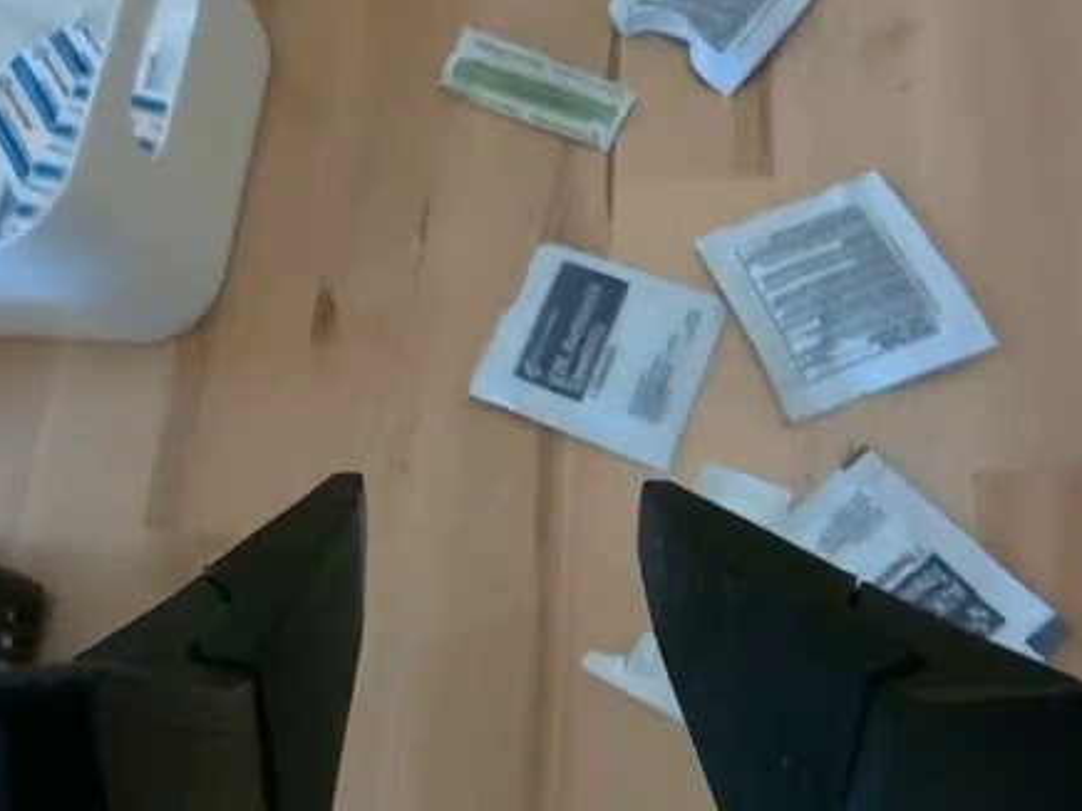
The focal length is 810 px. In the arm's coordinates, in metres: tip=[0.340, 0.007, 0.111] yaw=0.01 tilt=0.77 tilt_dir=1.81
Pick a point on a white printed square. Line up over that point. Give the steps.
White printed square: at (599, 353)
Spot straight below the gripper: (566, 603)
Gap right in the image ≈ 0.014 m
Gap up in the image ≈ 0.064 m
Image right, in the arm's axes = (cos(yaw), sin(yaw)) = (cos(0.01), sin(0.01)) = (1.000, 0.010)
Image up, in the arm's axes = (-sin(yaw), cos(yaw)) = (-0.010, 1.000)
Move = gap right × image right + gap up × image up = 0.014 × (1.000, 0.010) + 0.064 × (-0.010, 1.000) = (0.013, 0.064) m
Target = tip + move = (0.340, 0.007) + (0.013, 0.064) = (0.353, 0.071) m
Length of the move = √(0.013² + 0.064²) = 0.065 m
Lined up before the move (within 0.02 m)? 0.065 ≥ 0.02, so no
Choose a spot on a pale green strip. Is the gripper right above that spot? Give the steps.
Pale green strip: at (539, 88)
Spot straight below the gripper: (566, 603)
Gap right in the image ≈ 0.003 m
Gap up in the image ≈ 0.152 m
Image right, in the arm's axes = (cos(yaw), sin(yaw)) = (cos(0.01), sin(0.01)) = (1.000, 0.010)
Image up, in the arm's axes = (-sin(yaw), cos(yaw)) = (-0.010, 1.000)
Move = gap right × image right + gap up × image up = 0.003 × (1.000, 0.010) + 0.152 × (-0.010, 1.000) = (0.001, 0.152) m
Target = tip + move = (0.340, 0.007) + (0.001, 0.152) = (0.341, 0.159) m
Length of the move = √(0.001² + 0.152²) = 0.152 m
Lined up (within 0.02 m)? 0.152 ≥ 0.02, so no
